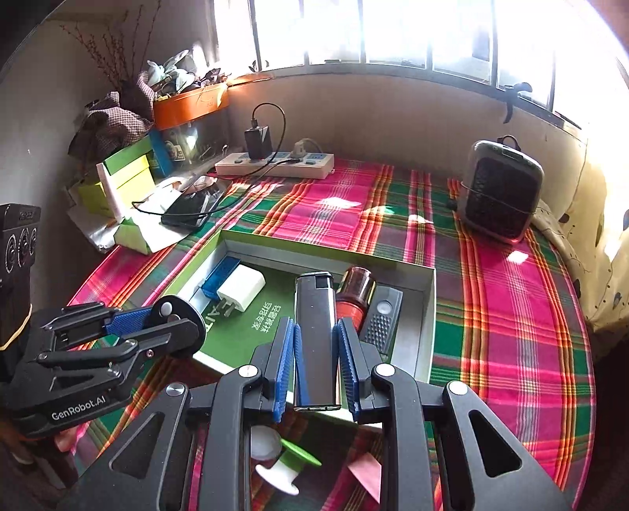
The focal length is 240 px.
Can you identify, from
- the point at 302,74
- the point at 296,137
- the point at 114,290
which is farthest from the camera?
the point at 296,137

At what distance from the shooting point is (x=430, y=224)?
1.025 ft

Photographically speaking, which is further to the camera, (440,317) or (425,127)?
(425,127)

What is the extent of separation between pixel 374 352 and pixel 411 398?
30mm

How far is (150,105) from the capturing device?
39.1 centimetres

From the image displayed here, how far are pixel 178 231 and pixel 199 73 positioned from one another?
1.534ft

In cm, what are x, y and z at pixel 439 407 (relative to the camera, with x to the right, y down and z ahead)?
(4.1, 4.7, 6.1)

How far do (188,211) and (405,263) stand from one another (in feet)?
1.065

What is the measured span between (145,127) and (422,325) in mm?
663

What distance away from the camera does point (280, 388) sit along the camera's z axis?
75mm

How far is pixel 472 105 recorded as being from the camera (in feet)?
1.040

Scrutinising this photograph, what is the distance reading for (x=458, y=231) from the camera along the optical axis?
299mm

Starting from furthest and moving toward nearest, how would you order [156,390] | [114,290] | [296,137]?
1. [296,137]
2. [114,290]
3. [156,390]

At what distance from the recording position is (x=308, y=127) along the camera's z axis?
1.698ft

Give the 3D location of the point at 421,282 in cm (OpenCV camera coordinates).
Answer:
(10.6, 1.8, 21.9)

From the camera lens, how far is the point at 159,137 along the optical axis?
0.485 m

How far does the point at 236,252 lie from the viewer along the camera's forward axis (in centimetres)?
28.9

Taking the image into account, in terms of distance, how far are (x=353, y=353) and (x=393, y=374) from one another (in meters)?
0.019

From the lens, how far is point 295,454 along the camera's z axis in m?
0.114

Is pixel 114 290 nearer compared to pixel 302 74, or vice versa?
pixel 114 290

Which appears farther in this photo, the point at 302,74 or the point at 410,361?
the point at 302,74

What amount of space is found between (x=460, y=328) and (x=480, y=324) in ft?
0.080

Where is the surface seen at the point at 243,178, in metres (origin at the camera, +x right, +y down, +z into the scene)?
(-0.141, -0.174, 0.458)
